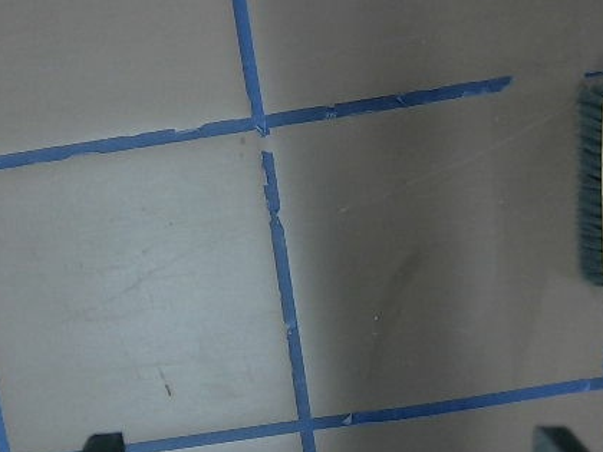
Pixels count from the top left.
What's the range from the camera to the spot at <19, 203>? A rough figure will do. Spell it out.
forty-nine centimetres
Depth estimate for the spot at <221, 434>, please. A rough figure will do. Spell it out.
fifty-three centimetres
Measure the spot at <241, 402> to the spot at <221, 434>, straight line. A rough figure will do. Spell it out.
three centimetres
How far does the spot at <441, 380> sit from the spot at <178, 170>? A rough figure will do. Spell it out.
twenty-six centimetres
Distance from camera to the spot at <544, 145>: does it exceed 24 centimetres?
yep
